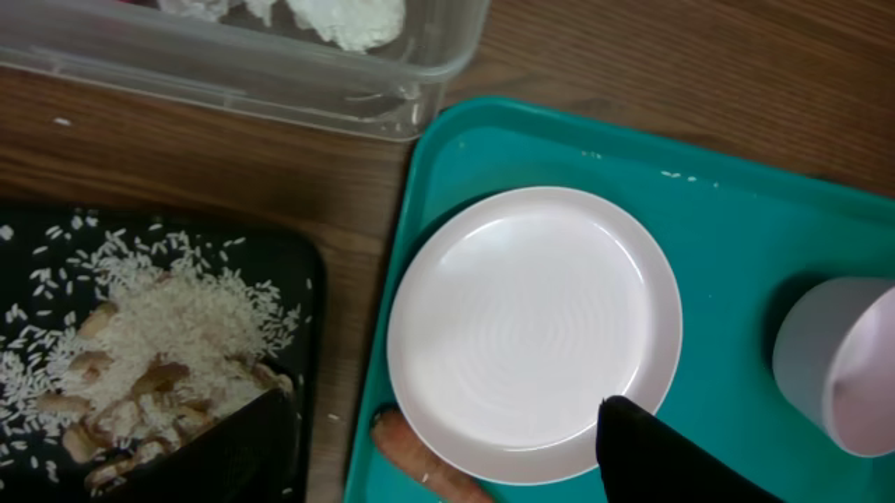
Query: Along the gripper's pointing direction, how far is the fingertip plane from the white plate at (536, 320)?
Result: ~17.3 cm
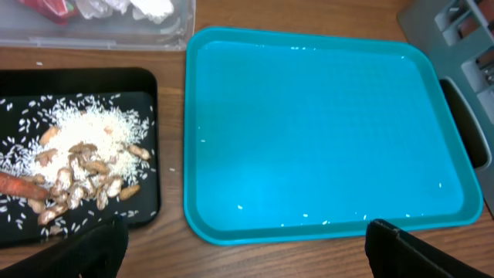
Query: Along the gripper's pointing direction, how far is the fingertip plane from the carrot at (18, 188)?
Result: ~13.3 cm
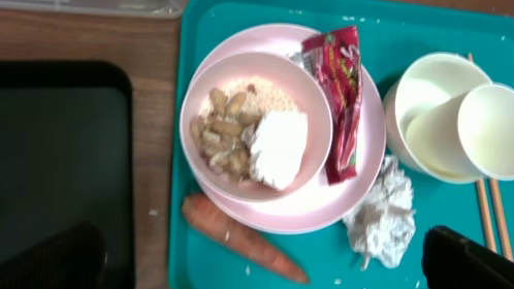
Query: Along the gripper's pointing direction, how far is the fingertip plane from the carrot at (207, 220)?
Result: ~12.8 cm
